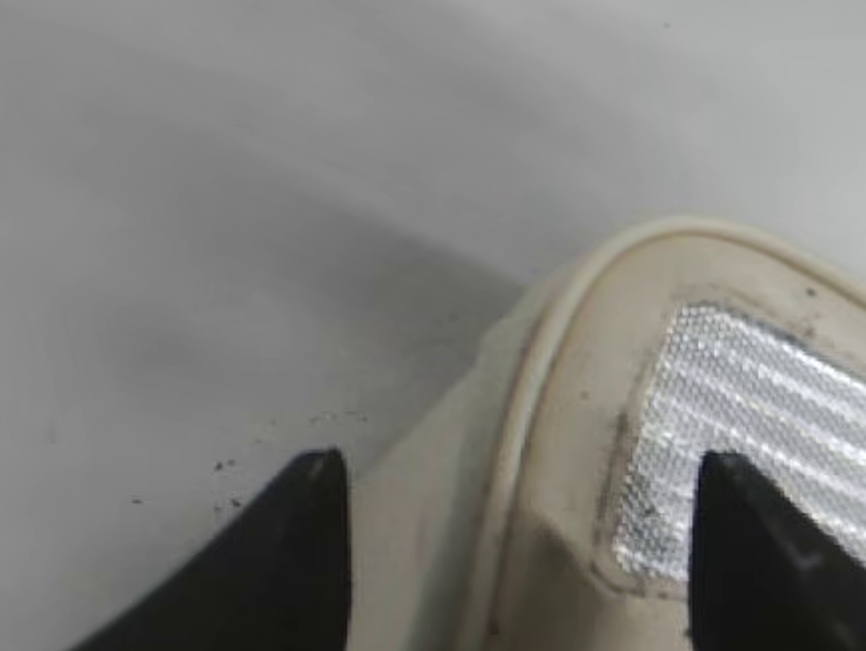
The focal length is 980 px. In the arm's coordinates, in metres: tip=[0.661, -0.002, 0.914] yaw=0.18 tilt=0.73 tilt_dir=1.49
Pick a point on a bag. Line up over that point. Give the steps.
Bag: pixel (559, 384)
Where the gripper would land: (493, 546)
Offset right in the image ≈ 0.010 m
Offset up in the image ≈ 0.023 m
Image right, in the arm's axes = (cos(yaw), sin(yaw)) = (cos(0.18), sin(0.18)) = (0.984, 0.179)
Image up, in the arm's axes = (-sin(yaw), cos(yaw)) = (-0.179, 0.984)
Move = offset right · image right + offset up · image up = 0.010 · (0.984, 0.179) + 0.023 · (-0.179, 0.984) = (0.006, 0.024) m
Goal = tip + move = (0.661, -0.002) + (0.006, 0.024) = (0.667, 0.022) m
Length of the move = √(0.006² + 0.024²) = 0.025 m
Already lined up (within 0.02 m)? 0.025 ≥ 0.02, so no
